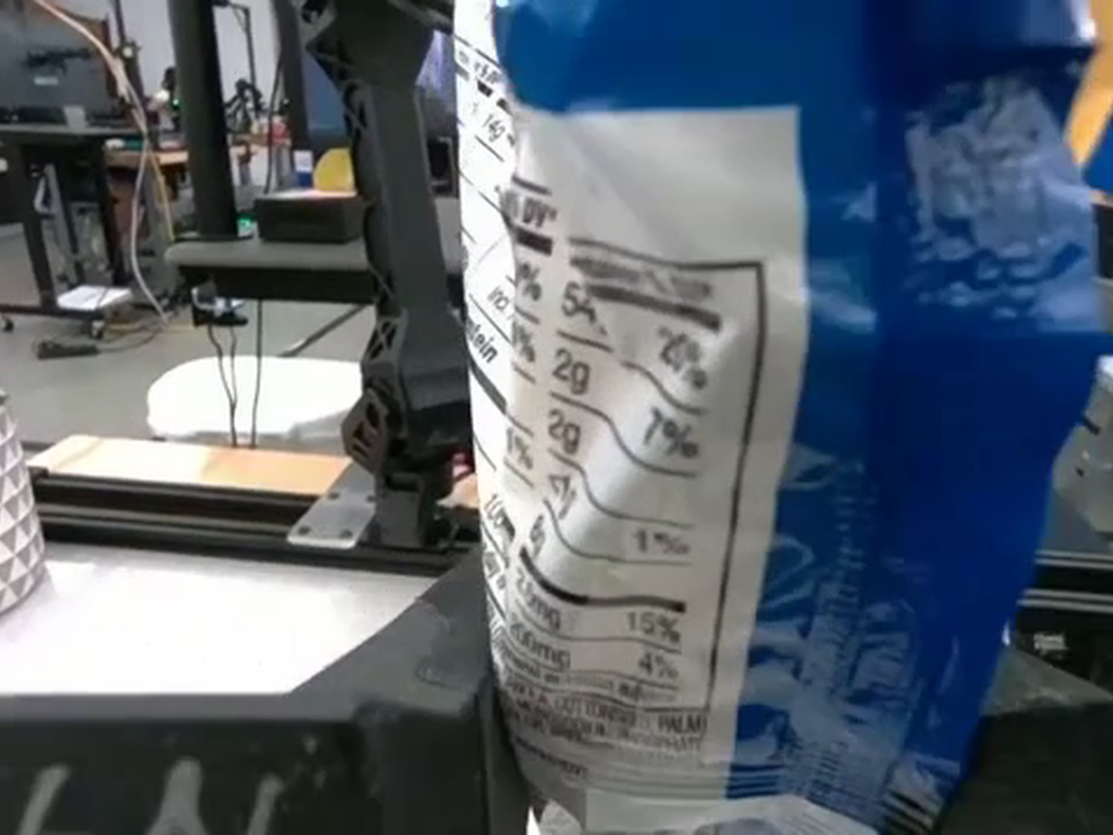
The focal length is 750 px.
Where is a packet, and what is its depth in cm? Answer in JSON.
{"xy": [784, 316], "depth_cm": 5.1}
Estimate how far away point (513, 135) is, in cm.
5.4
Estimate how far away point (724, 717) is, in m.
0.065
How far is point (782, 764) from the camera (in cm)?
6.7
